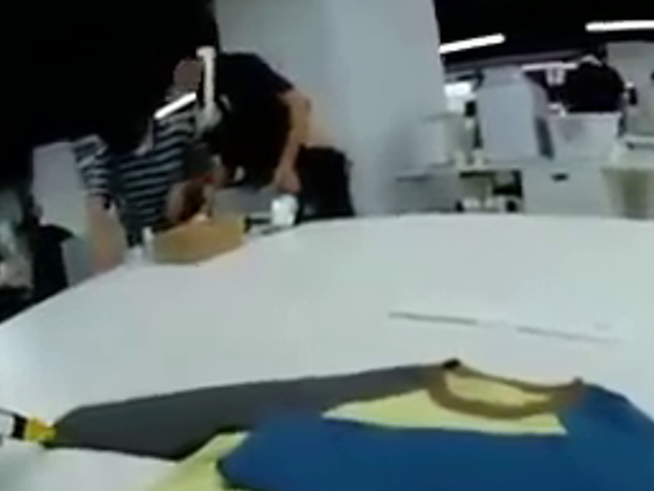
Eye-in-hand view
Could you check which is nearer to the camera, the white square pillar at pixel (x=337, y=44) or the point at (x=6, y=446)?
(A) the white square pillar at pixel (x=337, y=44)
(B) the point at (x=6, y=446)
B
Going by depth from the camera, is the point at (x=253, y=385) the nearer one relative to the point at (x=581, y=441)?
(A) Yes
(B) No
B
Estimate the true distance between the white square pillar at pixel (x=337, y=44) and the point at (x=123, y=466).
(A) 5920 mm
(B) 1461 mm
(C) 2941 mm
C
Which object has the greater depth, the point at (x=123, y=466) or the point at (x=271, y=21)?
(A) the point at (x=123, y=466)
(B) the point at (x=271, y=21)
B
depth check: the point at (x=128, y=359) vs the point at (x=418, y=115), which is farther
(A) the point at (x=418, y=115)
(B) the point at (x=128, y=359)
A
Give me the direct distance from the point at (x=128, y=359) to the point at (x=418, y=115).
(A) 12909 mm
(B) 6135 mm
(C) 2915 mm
C
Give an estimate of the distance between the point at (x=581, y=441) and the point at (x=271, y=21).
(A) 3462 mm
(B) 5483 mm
A
